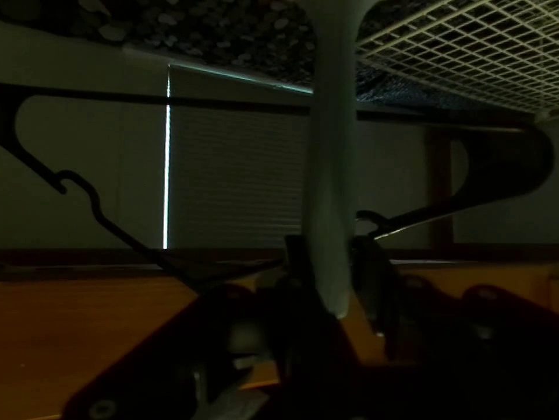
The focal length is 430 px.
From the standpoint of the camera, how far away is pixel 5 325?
0.868ft

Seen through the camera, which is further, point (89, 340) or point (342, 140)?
point (89, 340)

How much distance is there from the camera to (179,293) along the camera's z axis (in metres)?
0.318

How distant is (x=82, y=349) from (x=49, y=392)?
0.108ft

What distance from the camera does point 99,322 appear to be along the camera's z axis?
0.954ft

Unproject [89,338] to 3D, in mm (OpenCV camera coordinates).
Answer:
(-132, 89, 288)

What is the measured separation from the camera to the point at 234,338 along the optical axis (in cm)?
11.8

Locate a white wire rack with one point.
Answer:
[484, 52]

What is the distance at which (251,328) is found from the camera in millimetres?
118

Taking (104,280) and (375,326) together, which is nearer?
(375,326)

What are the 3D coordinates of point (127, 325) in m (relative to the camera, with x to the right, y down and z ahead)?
(-0.109, 0.083, 0.300)

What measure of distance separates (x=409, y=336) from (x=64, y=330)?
0.839 feet

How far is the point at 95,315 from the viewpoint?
0.290 metres

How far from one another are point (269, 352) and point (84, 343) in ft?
0.702

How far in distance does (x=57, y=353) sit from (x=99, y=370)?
3.1 centimetres

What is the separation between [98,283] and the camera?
29.1 centimetres

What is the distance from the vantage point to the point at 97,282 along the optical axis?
291mm

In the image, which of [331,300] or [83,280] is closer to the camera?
[331,300]
